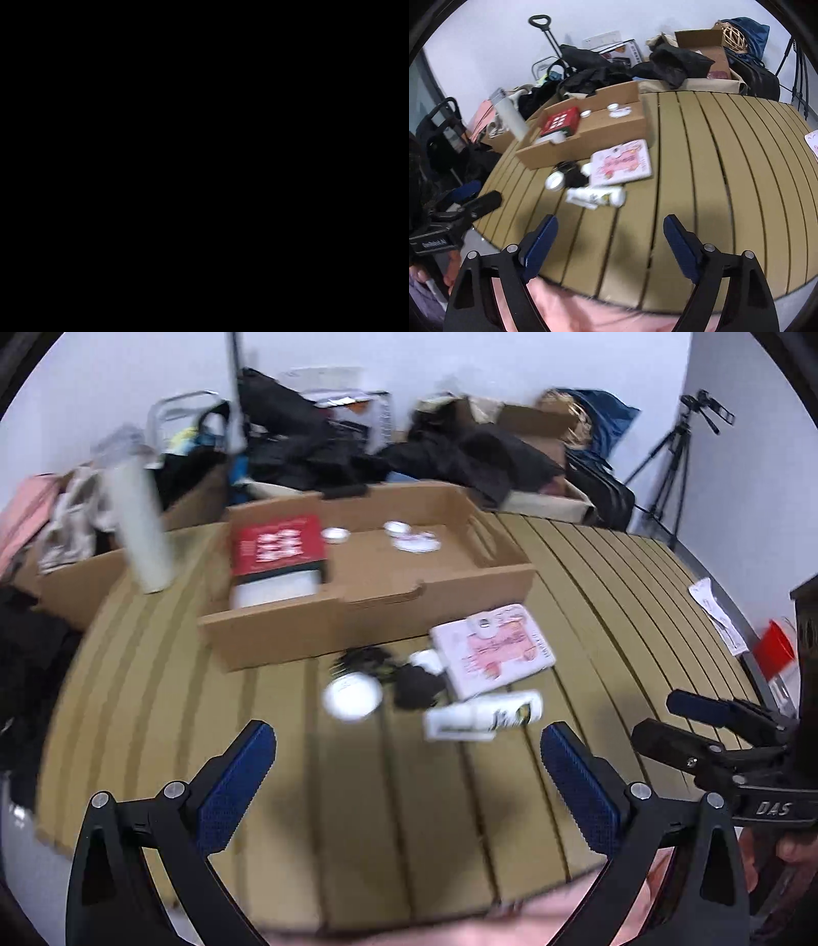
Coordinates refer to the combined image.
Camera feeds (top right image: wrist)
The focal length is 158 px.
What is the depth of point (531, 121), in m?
0.621
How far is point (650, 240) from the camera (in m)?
0.194
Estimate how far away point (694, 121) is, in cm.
30.7
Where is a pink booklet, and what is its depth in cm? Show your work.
Location: (623, 162)
Edges: (591, 170), (650, 157)
Apparent size = sqrt((650 - 591)**2 + (170 - 157)**2) = 60 px
Actual size ~ 10.5 cm
Depth = focal length * actual size / apparent size = 158 * 10.5 / 60 = 27.6 cm
